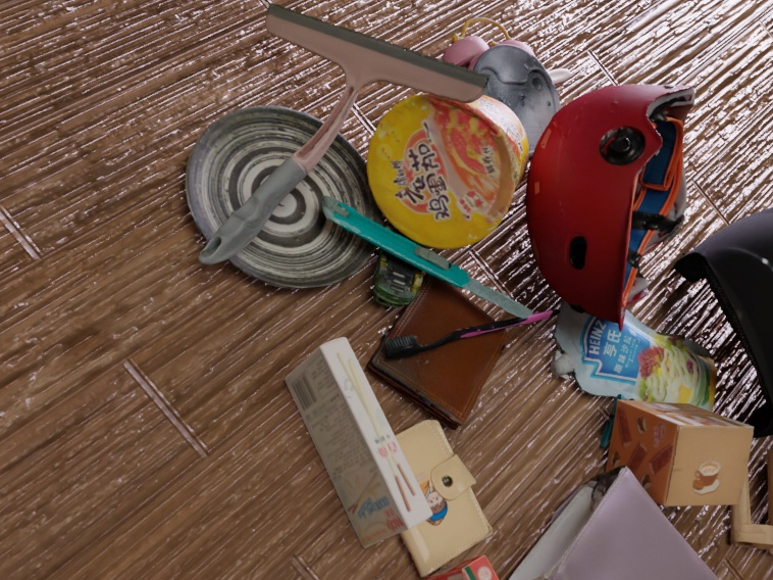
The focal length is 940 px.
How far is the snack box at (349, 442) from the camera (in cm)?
74.4
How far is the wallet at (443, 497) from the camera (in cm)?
79.7
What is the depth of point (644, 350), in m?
0.93
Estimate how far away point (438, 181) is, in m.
0.81
